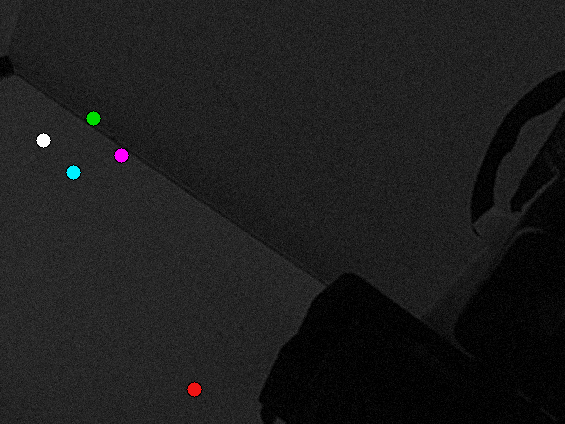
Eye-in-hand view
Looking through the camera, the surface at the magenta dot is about 70.9 centimeters away.
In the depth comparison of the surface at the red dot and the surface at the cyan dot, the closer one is the surface at the red dot.
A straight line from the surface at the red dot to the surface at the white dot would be 33.6 centimeters long.
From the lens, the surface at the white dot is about 66.6 centimeters away.
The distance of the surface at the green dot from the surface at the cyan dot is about 12.9 centimeters.
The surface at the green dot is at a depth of 75.5 centimeters.
